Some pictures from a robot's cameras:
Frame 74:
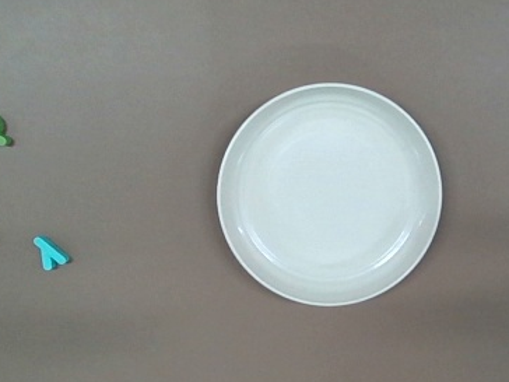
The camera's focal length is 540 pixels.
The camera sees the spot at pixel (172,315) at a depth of 21.0 inches.
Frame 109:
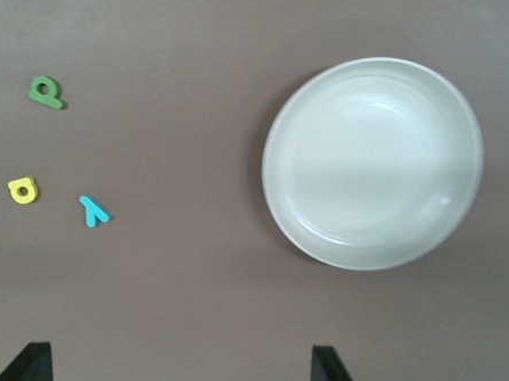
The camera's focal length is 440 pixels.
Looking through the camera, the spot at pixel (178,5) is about 15.5 inches away.
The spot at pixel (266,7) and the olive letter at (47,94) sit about 8.6 inches from each other.
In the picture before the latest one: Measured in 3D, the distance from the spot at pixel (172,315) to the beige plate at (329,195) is 7.6 inches.
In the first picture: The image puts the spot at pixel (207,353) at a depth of 21.1 inches.
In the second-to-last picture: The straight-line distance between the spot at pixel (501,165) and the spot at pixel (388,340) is 7.8 inches.
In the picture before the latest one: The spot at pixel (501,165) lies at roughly 18.7 inches from the camera.
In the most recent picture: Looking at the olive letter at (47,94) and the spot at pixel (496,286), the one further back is the spot at pixel (496,286).
